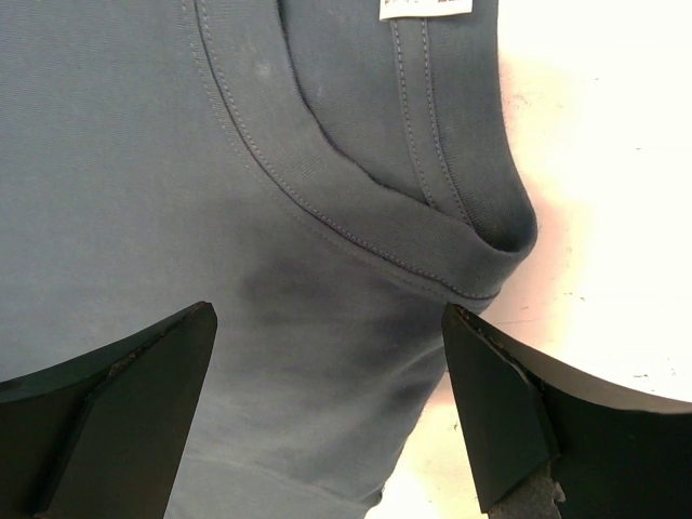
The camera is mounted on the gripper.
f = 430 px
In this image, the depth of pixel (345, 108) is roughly 14 cm.
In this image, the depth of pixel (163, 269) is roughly 17 cm.
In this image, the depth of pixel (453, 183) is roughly 15 cm.
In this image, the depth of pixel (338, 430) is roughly 20 cm.
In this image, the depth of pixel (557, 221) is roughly 15 cm.
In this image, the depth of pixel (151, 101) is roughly 14 cm.
